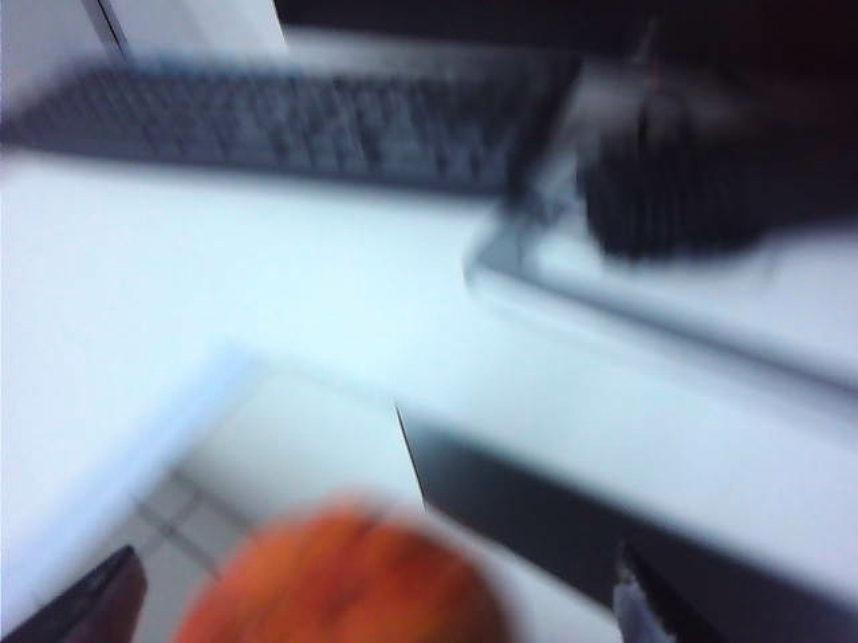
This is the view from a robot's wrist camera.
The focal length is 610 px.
Which way is the dark keyboard at pixel (465, 133) from the fingertips, left or right, and how far?
Around 1.9 cm to the right.

How much farther forward along the approach axis is the dark keyboard at pixel (465, 133) than the fingertips?
Approximately 27.9 cm.

